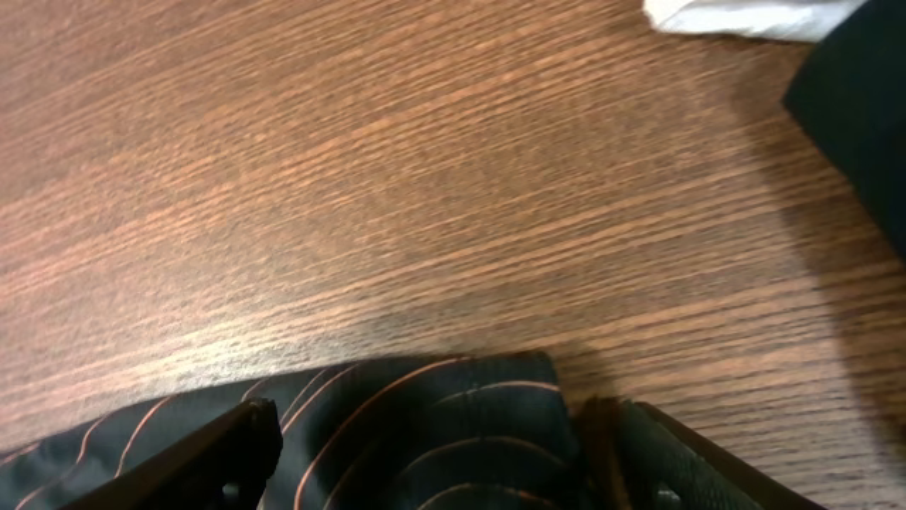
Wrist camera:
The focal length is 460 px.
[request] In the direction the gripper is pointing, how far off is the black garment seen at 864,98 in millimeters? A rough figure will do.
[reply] 19mm
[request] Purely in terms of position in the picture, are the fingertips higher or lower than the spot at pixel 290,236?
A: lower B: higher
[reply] A
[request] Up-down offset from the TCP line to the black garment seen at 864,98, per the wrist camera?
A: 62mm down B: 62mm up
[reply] B
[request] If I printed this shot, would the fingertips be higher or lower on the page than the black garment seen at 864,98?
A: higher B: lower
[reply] B
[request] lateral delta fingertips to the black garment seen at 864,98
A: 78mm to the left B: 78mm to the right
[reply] B
